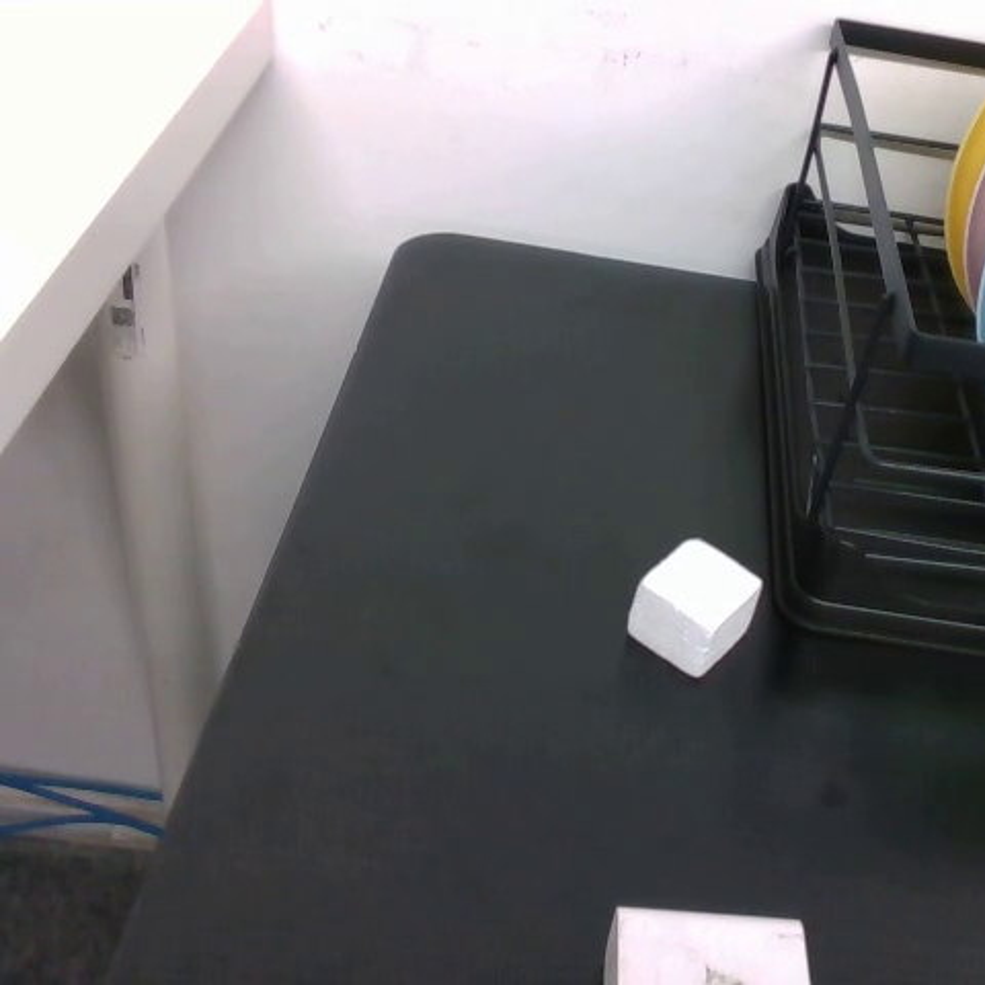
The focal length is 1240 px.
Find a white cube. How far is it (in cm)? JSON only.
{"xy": [694, 604], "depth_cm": 45.2}
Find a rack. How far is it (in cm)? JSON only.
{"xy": [910, 542], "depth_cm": 48.8}
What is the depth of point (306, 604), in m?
0.462
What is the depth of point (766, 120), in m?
0.696
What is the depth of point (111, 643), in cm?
100.8
